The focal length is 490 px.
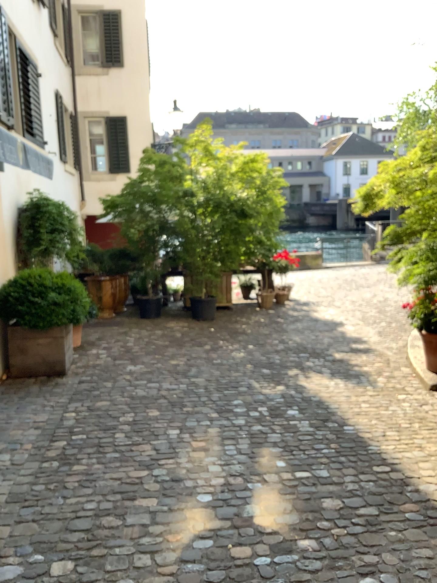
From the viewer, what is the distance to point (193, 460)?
324cm

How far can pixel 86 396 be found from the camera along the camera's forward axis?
450 cm

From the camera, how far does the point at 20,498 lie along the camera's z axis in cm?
278

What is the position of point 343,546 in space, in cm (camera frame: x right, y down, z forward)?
(59, 122, 233)

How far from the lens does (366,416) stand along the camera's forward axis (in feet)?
13.2

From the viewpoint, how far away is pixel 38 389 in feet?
15.4

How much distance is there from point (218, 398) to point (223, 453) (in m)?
1.14

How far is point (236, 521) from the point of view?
8.31 feet

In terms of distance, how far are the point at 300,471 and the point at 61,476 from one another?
4.84 ft

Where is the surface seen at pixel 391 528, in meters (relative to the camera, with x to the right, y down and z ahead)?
(0.87, 1.20, 2.48)

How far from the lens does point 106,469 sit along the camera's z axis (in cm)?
310

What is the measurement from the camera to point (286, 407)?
4.23 meters

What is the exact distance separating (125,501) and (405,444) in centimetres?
199

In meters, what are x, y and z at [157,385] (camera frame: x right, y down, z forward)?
(-0.62, 0.94, 4.87)

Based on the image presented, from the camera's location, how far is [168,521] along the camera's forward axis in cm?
254
